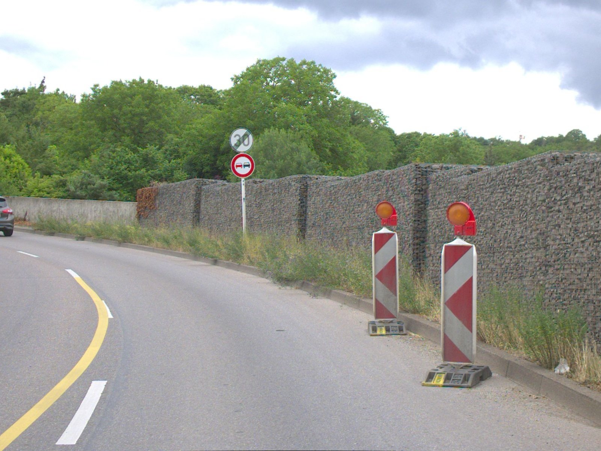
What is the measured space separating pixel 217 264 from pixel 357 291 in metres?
10.8

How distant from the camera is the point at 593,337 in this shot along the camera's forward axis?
35.2 ft

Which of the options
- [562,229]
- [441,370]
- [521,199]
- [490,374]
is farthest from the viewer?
[521,199]

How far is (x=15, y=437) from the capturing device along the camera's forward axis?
857cm

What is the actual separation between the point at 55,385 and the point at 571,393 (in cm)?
435

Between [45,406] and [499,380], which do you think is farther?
[499,380]

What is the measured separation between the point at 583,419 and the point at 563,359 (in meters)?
1.91

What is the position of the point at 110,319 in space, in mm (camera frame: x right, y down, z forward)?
(-2535, 1238, 17124)

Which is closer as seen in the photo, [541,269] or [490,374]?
[490,374]

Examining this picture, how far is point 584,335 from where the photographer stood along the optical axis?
10704 mm

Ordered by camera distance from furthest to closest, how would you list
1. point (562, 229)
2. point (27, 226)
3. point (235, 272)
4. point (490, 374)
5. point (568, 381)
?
1. point (27, 226)
2. point (235, 272)
3. point (562, 229)
4. point (490, 374)
5. point (568, 381)

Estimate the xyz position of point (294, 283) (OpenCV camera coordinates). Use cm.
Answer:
(-11, 105, 2364)

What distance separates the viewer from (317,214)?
29.5 metres

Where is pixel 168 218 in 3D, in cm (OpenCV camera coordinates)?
(-434, -23, 4237)

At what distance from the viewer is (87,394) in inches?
420

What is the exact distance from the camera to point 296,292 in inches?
863

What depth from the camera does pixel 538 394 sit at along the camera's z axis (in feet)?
34.7

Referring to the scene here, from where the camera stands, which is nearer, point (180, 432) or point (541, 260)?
point (180, 432)

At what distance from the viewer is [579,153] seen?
13.8 metres

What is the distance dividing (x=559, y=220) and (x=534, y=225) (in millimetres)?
932

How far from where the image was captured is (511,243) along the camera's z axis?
50.3ft

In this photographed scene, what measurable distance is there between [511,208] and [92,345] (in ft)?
17.1

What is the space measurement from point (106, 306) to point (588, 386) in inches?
406
